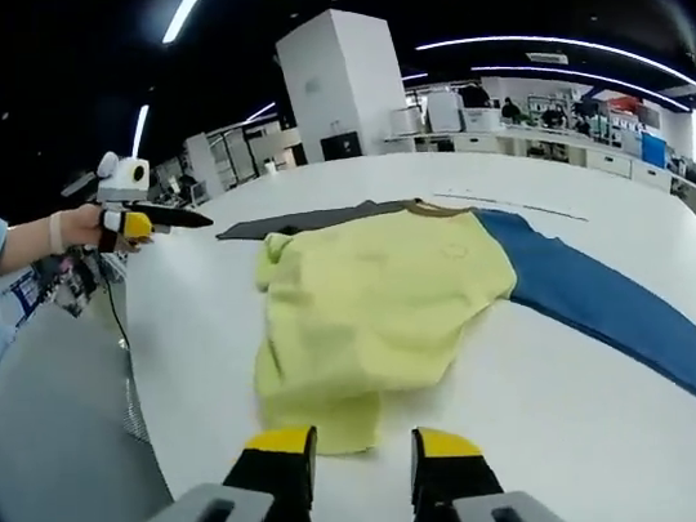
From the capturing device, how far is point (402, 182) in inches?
24.96

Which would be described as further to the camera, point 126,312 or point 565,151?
point 565,151

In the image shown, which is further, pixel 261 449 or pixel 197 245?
pixel 197 245

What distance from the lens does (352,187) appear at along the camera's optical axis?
695 mm

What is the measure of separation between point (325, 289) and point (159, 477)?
0.724ft

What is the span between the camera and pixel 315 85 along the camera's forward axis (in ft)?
8.696

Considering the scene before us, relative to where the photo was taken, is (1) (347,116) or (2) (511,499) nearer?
(2) (511,499)

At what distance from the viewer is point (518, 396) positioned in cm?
12.9

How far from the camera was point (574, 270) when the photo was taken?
0.690 feet

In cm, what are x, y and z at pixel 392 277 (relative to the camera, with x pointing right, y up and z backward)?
(4.2, -1.6, -25.5)

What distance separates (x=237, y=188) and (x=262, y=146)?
457.3cm

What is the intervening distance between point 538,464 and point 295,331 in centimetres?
17.9

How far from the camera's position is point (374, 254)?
12.13 inches

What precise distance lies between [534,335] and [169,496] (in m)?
0.300

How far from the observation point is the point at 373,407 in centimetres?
14.3

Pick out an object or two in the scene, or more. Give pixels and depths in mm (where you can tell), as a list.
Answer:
- blue sleeve [616, 312]
- shirt [386, 293]: 236 mm
- white table [578, 203]: 368 mm

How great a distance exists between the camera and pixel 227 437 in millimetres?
149

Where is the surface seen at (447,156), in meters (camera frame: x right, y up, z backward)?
(0.339, 0.375, -0.858)
